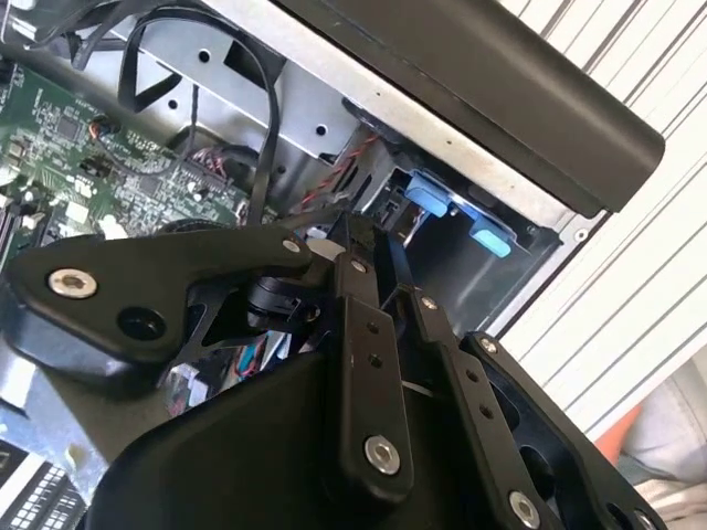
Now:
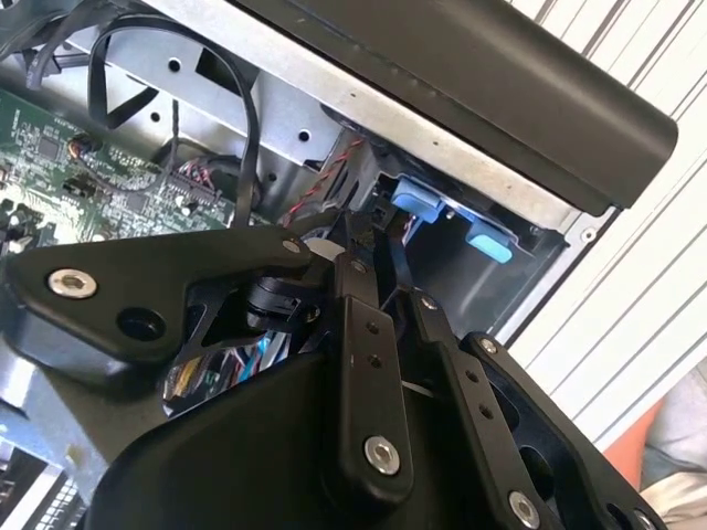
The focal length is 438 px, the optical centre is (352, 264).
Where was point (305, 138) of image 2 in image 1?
[322, 132]
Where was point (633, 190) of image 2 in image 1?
[622, 196]
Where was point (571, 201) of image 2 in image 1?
[567, 203]
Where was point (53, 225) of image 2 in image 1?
[66, 203]
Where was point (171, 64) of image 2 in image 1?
[201, 55]
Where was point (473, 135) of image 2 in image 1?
[483, 137]
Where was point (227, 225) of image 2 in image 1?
[235, 214]
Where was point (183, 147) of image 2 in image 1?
[198, 135]
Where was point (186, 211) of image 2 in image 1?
[197, 197]
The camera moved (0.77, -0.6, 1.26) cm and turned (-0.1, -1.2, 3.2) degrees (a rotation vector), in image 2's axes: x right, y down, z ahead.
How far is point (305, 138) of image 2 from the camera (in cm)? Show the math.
In image 1: (322, 132)
Lens distortion: small
Corrected for the turn = (322, 132) rotated by (0.1, 1.2, -3.2) degrees = (324, 133)
Disparity in x = 324 − 305 = 19 px
Pixels from centre = 324 − 352 = -28 px
Depth = (focal length × move right − pixels from centre × move ahead) / disparity = (438 × 0.77 − (-28) × 1.26) / 19 = (337.26 − (-35.28)) / 19 = 372.54 / 19 = 19.6 cm
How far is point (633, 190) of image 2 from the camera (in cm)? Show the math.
In image 1: (622, 196)
Lens distortion: small
Corrected for the turn = (622, 196) rotated by (0.1, 1.2, -3.2) degrees = (631, 179)
Disparity in y = 179 − 190 = -11 px
Pixels from centre = 179 − 264 = -85 px
Depth = (focal length × move down − pixels from centre × move ahead) / disparity = (438 × (-0.6) − (-85) × 1.26) / (-11) = (-262.8 − (-107.1)) / (-11) = -155.7 / (-11) = 14.2 cm
